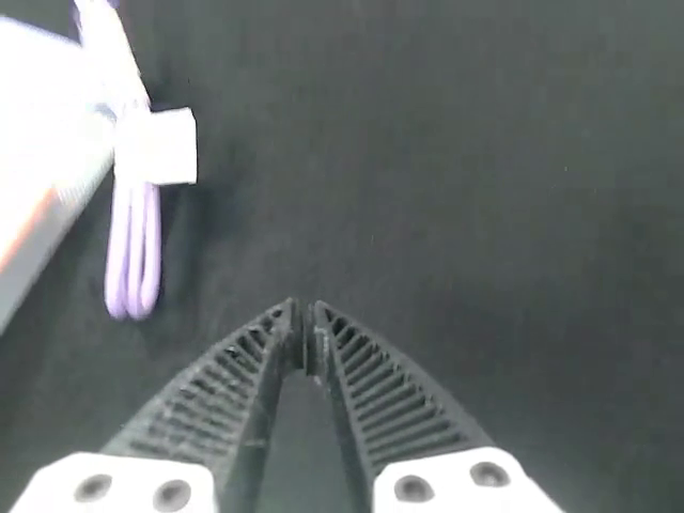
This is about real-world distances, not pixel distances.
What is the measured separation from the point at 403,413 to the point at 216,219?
14.7 cm

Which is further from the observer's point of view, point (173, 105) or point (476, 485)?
point (173, 105)

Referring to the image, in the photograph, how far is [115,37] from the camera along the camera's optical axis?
0.727 ft

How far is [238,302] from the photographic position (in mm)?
208

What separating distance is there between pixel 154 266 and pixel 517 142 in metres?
0.174

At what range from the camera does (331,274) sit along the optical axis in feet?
0.692

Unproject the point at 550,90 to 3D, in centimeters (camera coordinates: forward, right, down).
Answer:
(23.7, 10.4, -7.9)

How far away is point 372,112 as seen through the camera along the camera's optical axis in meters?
0.233

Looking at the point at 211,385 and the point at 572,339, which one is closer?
the point at 211,385

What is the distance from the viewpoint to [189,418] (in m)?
0.092

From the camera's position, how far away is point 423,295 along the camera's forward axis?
20.9cm

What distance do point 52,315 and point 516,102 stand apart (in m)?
0.231

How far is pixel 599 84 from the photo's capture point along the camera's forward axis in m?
0.238

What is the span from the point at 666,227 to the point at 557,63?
3.69 inches

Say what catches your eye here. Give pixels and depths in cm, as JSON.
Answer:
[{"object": "strap", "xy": [134, 251], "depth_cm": 20.2}]

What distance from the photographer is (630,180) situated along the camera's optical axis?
225mm

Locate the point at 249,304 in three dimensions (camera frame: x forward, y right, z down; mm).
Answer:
(207, -38, 22)
